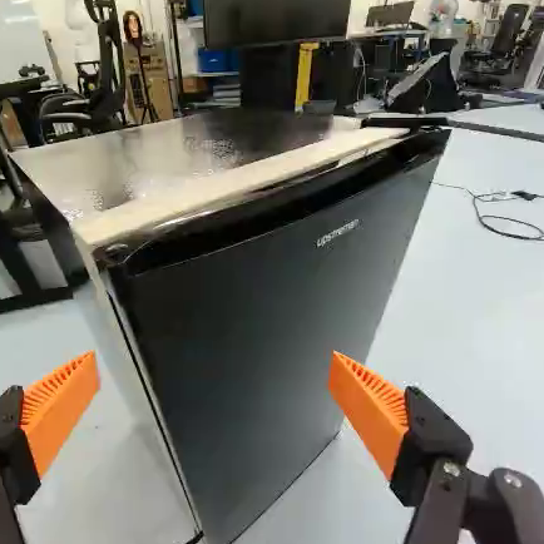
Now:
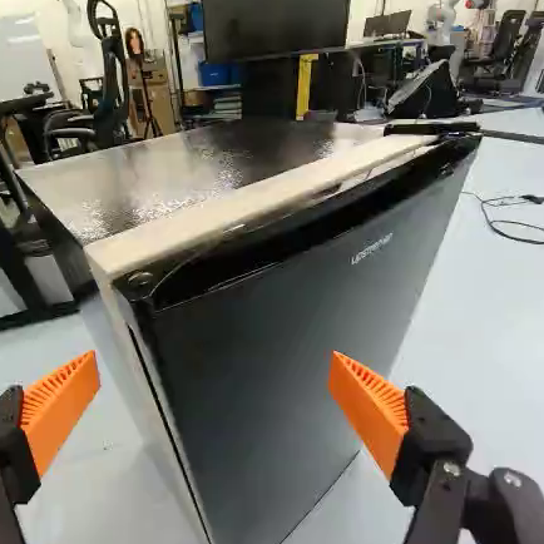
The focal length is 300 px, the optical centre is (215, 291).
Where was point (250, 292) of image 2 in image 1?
[217, 266]
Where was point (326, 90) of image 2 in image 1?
[326, 81]
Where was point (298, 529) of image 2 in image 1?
[278, 502]
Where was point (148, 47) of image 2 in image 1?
[147, 30]
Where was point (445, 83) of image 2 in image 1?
[445, 76]
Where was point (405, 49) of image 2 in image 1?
[407, 40]
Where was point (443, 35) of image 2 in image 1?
[445, 28]
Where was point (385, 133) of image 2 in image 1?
[362, 125]
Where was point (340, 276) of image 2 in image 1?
[306, 257]
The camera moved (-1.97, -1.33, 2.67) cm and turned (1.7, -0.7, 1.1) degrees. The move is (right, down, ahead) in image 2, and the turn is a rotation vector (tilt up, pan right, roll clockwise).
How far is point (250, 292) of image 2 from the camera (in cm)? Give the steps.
Same point in image 1: (217, 266)
Lens distortion: small
Corrected for the turn = (217, 266) rotated by (-1.7, 0.7, -1.1) degrees = (220, 275)
Parallax in x = 220 - 250 = -30 px
Pixels from centre = 220 - 215 = 5 px
Depth = (focal length * move right - pixels from centre * move ahead) / parallax = (300 * (-1.97) - 5 * 2.67) / (-30) = (-591 - 13.35) / (-30) = -604.35 / (-30) = 20.1 cm
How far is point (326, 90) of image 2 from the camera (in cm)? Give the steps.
Same point in image 1: (326, 81)
Lens distortion: small
Corrected for the turn = (326, 81) rotated by (-1.7, 0.7, -1.1) degrees = (324, 91)
Parallax in x = 324 - 326 = -2 px, too small to triangulate
Depth by eye: about 396.2 cm
